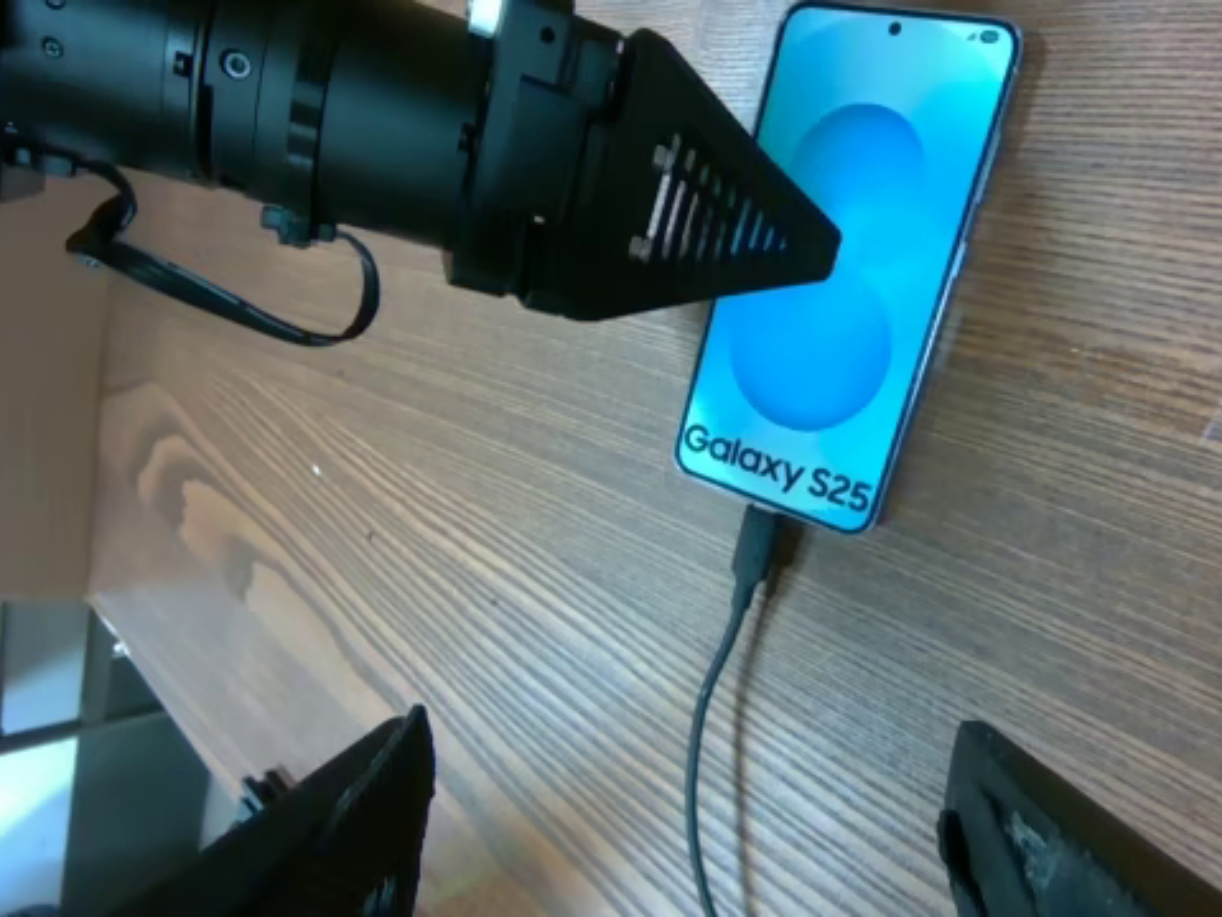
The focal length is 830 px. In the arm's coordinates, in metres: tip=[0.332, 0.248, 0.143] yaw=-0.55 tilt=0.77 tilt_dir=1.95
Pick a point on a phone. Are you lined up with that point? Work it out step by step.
Phone: at (892, 80)
Where the gripper would land if it went straight down: (1054, 592)
Offset right in the picture ≈ -0.041 m
Offset up in the picture ≈ 0.141 m
Picture right, in the arm's axes = (cos(yaw), sin(yaw)) = (cos(-0.55), sin(-0.55)) = (0.853, -0.523)
Picture up, in the arm's axes = (-sin(yaw), cos(yaw)) = (0.523, 0.853)
Move = offset right × picture right + offset up × picture up = -0.041 × (0.853, -0.523) + 0.141 × (0.523, 0.853) = (0.039, 0.142) m
Goal = tip + move = (0.332, 0.248) + (0.039, 0.142) = (0.371, 0.390) m
Length of the move = √(0.039² + 0.142²) = 0.147 m
Lined up (within 0.02 m)? 0.147 ≥ 0.02, so no
